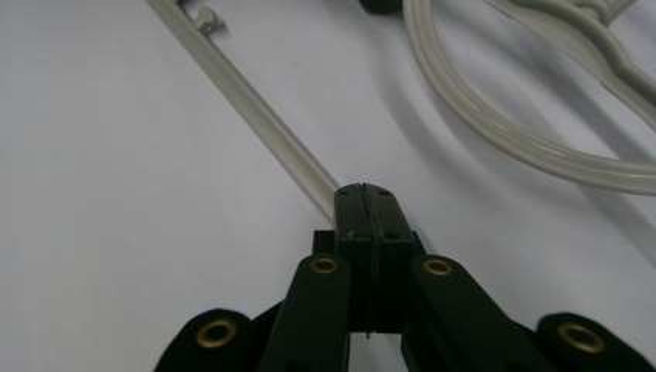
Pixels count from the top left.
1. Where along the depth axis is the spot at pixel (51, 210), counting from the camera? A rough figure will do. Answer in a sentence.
It's about 16 centimeters away.
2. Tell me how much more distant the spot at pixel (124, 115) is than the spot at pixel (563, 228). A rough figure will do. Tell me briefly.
5 centimeters farther.
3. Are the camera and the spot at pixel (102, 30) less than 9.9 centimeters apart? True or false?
false
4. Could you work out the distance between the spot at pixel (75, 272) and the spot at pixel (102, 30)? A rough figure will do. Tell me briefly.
14 centimeters
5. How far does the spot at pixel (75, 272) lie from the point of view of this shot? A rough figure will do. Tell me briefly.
Approximately 15 centimeters.
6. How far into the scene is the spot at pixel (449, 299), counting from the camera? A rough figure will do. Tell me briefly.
6 centimeters or so.
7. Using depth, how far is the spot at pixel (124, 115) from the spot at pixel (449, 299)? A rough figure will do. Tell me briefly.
Straight line: 18 centimeters.
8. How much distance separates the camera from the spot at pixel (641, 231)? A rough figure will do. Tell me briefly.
Approximately 11 centimeters.
